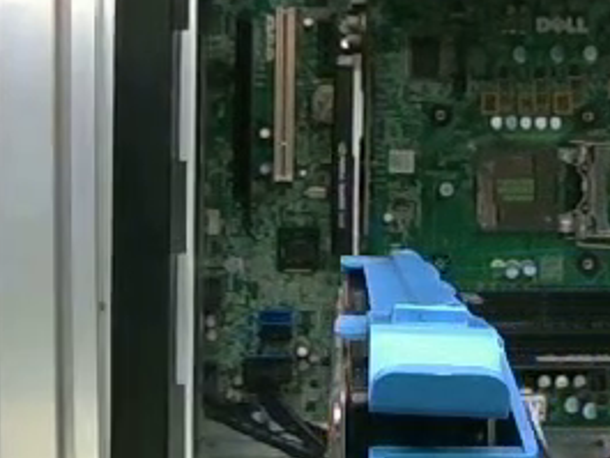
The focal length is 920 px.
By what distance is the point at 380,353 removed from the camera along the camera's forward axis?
11.7 cm

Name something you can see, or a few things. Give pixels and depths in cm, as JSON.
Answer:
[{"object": "case", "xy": [148, 171], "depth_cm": 30.9}]

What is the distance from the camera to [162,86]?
0.307 meters

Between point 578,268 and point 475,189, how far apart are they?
0.215 ft

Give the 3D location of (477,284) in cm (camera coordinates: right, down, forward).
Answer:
(8.7, 2.8, 46.1)

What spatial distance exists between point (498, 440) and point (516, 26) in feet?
1.213

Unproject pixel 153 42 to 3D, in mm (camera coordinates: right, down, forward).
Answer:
(-51, -63, 306)

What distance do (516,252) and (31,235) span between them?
253 mm

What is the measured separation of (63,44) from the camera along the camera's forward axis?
1.592 feet

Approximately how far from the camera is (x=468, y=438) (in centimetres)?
11.4

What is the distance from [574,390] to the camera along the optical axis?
45.6 centimetres

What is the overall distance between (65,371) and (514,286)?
23.9 cm

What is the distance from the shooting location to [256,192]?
1.521 feet

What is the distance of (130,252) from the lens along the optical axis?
1.018 feet

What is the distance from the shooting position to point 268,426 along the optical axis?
1.392 feet

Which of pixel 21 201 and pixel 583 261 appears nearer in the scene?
pixel 583 261

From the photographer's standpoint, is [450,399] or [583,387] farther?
[583,387]
